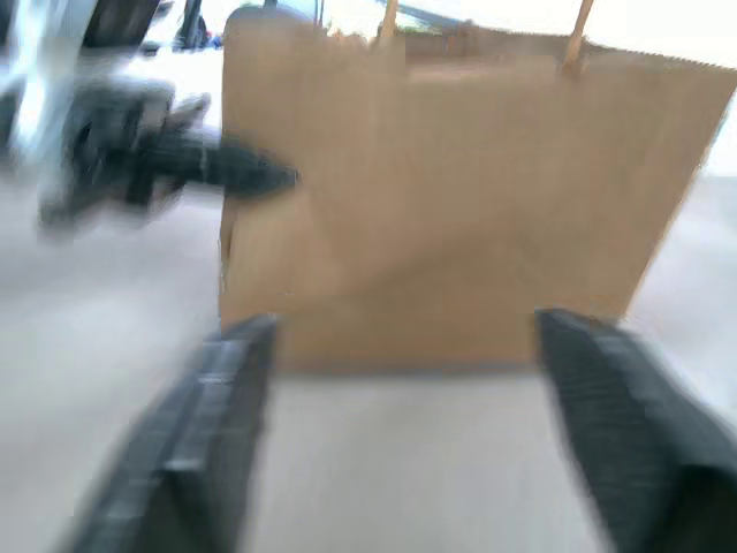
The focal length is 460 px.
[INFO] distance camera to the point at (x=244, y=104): 17.0 centimeters
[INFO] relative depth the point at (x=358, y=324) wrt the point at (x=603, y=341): 14.7 centimeters
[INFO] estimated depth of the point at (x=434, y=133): 17.4 centimeters
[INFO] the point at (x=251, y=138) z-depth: 17.5 centimeters
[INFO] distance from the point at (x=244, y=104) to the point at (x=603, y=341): 14.7 centimeters
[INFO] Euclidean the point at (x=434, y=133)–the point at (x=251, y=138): 7.1 centimeters
